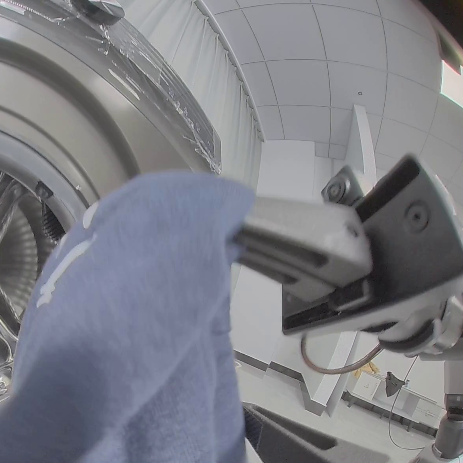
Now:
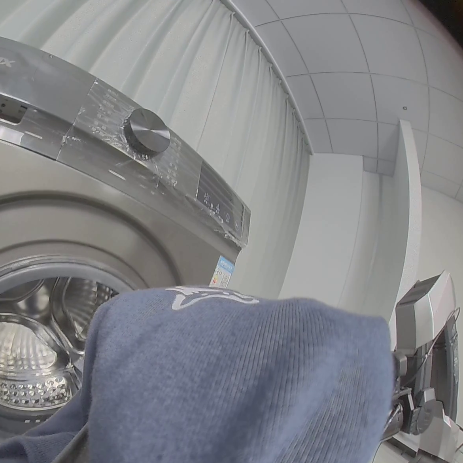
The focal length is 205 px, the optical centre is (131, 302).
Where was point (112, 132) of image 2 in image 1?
out of view
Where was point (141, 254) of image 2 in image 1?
[84, 133]
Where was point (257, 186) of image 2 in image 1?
hidden
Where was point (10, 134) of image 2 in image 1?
out of view
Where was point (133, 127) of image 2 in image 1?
out of view
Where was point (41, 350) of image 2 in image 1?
out of view
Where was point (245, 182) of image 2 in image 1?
hidden
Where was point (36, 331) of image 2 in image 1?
out of view
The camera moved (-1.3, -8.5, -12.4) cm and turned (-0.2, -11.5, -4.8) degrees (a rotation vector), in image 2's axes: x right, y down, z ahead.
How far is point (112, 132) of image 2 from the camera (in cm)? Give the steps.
Same point in image 1: out of view, so can't triangulate
Estimated depth ≈ 18.0 cm
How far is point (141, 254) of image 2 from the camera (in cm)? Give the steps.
Same point in image 1: (84, 133)
Lens distortion: too large to triangulate
Estimated depth ≈ 27.5 cm
